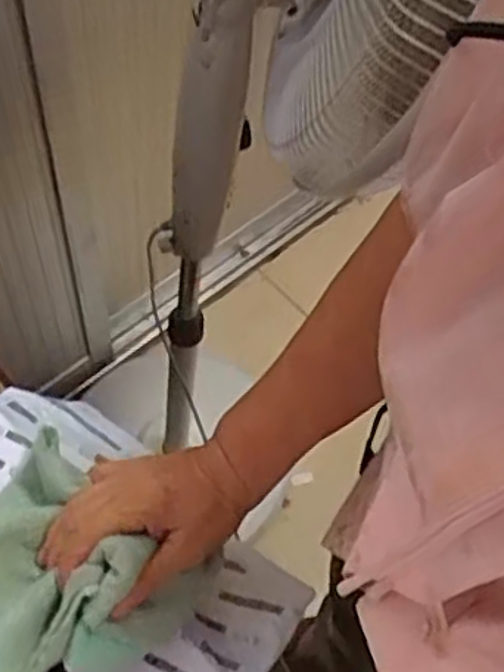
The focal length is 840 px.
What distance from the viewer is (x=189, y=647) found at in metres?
0.550

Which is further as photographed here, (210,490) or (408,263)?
(210,490)

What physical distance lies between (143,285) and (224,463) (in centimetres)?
90.8

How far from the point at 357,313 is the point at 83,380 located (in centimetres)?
97.2

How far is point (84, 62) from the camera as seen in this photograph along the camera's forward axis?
0.988 m

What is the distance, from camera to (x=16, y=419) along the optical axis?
24.50 inches

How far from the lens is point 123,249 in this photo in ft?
4.288

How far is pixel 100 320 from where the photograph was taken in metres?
1.364

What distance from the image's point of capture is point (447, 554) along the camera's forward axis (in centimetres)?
29.6

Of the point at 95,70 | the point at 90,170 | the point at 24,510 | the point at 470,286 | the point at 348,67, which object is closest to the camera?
the point at 470,286

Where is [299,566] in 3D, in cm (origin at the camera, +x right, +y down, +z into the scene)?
(7.1, 34.5, 128.9)

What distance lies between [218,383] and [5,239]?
61.3 centimetres

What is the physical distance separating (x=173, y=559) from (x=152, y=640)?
0.176 feet

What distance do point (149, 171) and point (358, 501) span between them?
79.7 cm

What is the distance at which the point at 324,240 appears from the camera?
1.693m

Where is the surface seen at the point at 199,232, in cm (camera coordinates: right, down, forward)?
(-5.2, -10.3, 82.9)

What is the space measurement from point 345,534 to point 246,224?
1.108 m

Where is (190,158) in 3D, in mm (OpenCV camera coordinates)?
(-54, -157, 740)

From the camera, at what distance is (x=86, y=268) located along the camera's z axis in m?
1.285

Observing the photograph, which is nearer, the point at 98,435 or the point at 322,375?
the point at 322,375

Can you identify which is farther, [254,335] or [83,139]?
[254,335]

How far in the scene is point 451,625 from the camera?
30.8cm

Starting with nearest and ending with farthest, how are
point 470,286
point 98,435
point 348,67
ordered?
point 470,286, point 348,67, point 98,435
